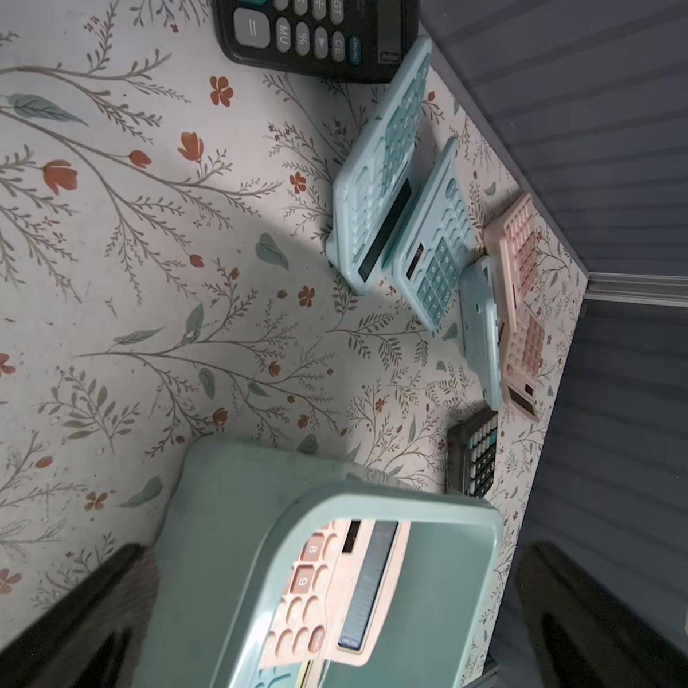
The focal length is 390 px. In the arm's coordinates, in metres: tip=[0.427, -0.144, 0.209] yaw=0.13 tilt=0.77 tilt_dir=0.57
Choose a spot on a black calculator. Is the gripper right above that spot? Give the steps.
Black calculator: at (338, 39)
Where the gripper would land: (126, 389)
Error right in the image: about 0.141 m
Error up in the image: about 0.214 m
Image right, in the arm's axes = (cos(yaw), sin(yaw)) = (cos(0.13), sin(0.13)) = (0.992, 0.130)
Image up, in the arm's axes = (-sin(yaw), cos(yaw)) = (-0.130, 0.992)
Move = error right * image right + error up * image up = 0.141 * (0.992, 0.130) + 0.214 * (-0.130, 0.992) = (0.112, 0.231) m
Goal = tip + move = (0.427, -0.144) + (0.112, 0.231) = (0.539, 0.087) m
Length of the move = sqrt(0.112^2 + 0.231^2) = 0.257 m
Lined up (within 0.02 m)? 0.257 >= 0.02, so no
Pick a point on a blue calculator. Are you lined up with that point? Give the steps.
Blue calculator: at (372, 156)
Where the gripper would land: (126, 389)
Error right in the image: about 0.121 m
Error up in the image: about 0.128 m
Image right, in the arm's axes = (cos(yaw), sin(yaw)) = (cos(0.13), sin(0.13)) = (0.992, 0.130)
Image up, in the arm's axes = (-sin(yaw), cos(yaw)) = (-0.130, 0.992)
Move = error right * image right + error up * image up = 0.121 * (0.992, 0.130) + 0.128 * (-0.130, 0.992) = (0.103, 0.143) m
Goal = tip + move = (0.427, -0.144) + (0.103, 0.143) = (0.530, -0.001) m
Length of the move = sqrt(0.103^2 + 0.143^2) = 0.176 m
Lined up (within 0.02 m)? 0.176 >= 0.02, so no
